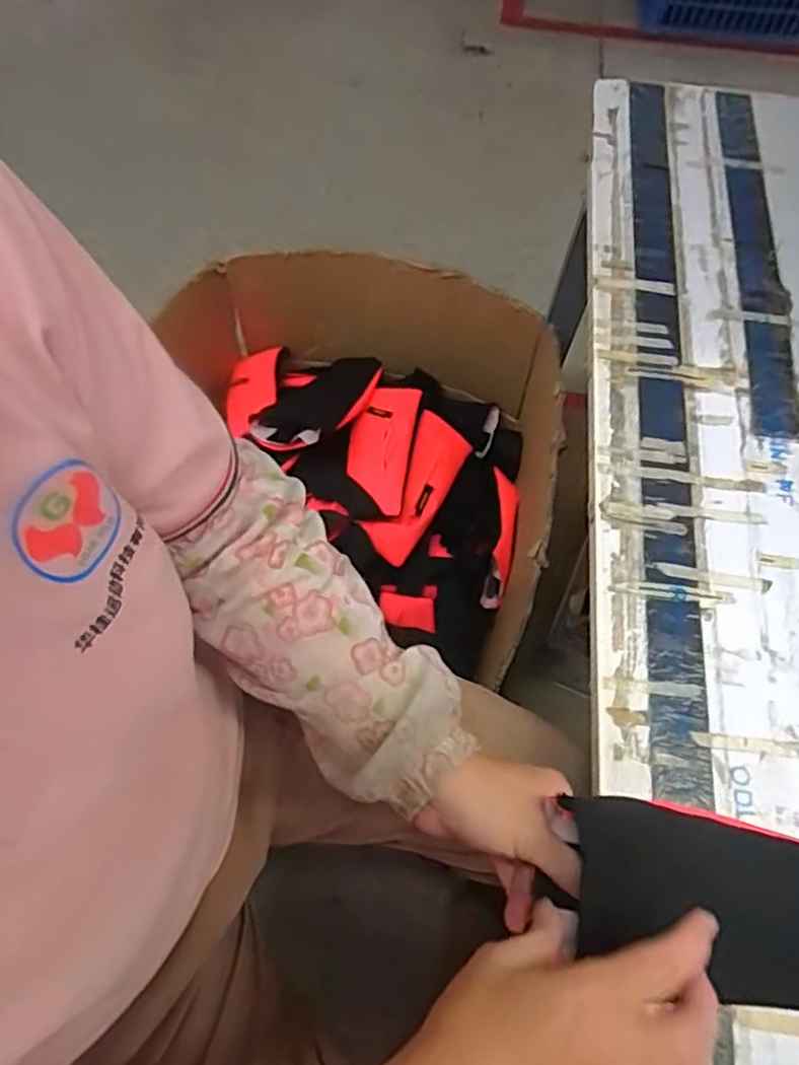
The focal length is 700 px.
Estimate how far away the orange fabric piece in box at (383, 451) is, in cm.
96.0
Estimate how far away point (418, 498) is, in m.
0.95
